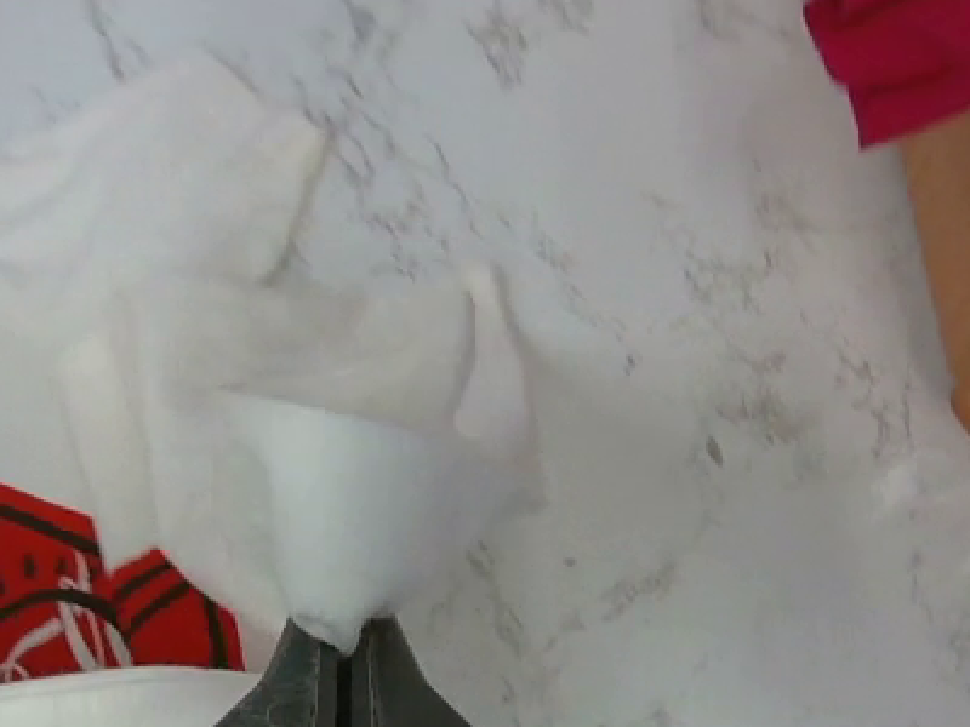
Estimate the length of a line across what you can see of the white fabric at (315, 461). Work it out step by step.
Physical size ≈ 22.6 cm
Edge pixels: (82, 465), (531, 458)
Size in the image = √((531 − 82)² + (465 − 458)²) = 449 px
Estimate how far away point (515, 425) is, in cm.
43.6
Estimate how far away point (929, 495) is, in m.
0.394
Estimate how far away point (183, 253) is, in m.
0.510
